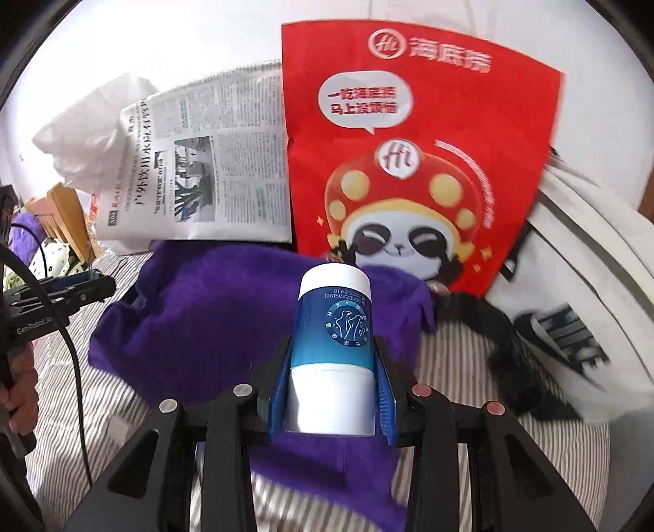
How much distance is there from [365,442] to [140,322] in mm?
283

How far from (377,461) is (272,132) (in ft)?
0.934

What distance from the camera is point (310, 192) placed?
23.3 cm

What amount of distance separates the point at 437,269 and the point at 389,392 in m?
0.195

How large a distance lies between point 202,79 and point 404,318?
32.3 cm

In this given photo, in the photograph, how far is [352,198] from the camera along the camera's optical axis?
0.221 meters

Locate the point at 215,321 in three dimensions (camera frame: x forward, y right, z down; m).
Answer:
(0.250, -0.127, 0.049)

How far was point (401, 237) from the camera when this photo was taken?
0.753 ft

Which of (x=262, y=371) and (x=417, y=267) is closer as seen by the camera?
(x=262, y=371)

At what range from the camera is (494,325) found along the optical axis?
22.6 centimetres

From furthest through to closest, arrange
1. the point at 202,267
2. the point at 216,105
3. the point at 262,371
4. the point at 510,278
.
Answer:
the point at 202,267 → the point at 510,278 → the point at 216,105 → the point at 262,371

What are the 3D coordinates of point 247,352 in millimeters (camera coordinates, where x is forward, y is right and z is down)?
(228, -83, 73)

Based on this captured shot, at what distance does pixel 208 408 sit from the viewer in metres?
0.067

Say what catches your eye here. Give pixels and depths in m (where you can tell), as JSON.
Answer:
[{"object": "white bag", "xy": [581, 319]}, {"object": "red paper bag", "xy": [417, 156], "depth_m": 0.178}]

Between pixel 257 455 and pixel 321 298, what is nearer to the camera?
pixel 321 298

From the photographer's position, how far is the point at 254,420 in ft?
0.213

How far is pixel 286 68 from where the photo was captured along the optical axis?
5.95 inches

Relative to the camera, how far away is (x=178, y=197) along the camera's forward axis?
0.257 meters
